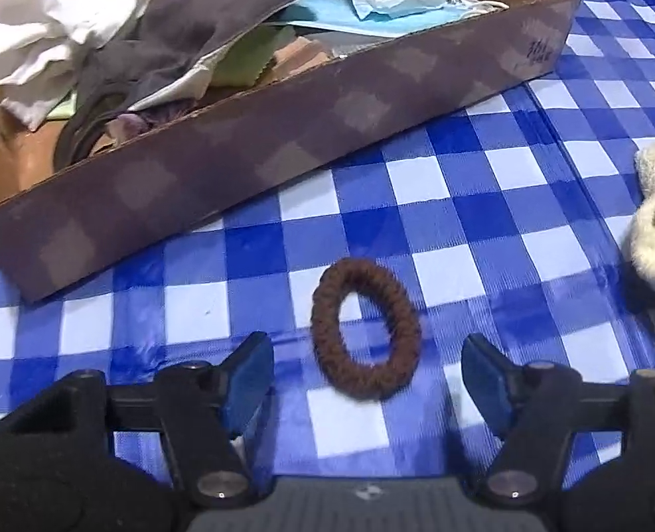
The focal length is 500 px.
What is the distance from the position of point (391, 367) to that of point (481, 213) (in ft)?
0.307

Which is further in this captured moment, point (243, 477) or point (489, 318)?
point (489, 318)

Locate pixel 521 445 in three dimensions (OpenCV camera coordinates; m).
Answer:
(0.030, 0.029, 0.071)

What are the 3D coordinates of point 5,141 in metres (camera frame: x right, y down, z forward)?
(-0.186, -0.065, 0.233)

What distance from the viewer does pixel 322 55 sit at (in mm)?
232

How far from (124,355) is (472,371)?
144 millimetres

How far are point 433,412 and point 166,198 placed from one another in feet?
0.458

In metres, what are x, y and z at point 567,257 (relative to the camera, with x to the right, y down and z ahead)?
(0.115, -0.003, 0.218)

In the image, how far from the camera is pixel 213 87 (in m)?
0.243

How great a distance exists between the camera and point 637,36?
0.316 metres

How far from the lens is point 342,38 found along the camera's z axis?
9.97 inches

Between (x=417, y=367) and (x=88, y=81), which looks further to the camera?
(x=88, y=81)

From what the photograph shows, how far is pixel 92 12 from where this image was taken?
0.245 m

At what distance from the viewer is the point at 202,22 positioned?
232 mm

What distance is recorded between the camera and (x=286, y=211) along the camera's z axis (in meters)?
0.233

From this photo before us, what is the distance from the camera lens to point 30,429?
0.254ft

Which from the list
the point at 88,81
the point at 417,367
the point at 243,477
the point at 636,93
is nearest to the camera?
the point at 243,477

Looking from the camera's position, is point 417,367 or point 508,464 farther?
point 417,367

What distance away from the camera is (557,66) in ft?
0.947

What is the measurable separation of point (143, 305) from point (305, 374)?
78 millimetres

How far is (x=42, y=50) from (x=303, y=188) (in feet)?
0.589

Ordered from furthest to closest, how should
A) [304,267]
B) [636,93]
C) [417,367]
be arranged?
[636,93]
[304,267]
[417,367]

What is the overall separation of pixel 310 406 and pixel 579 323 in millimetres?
124
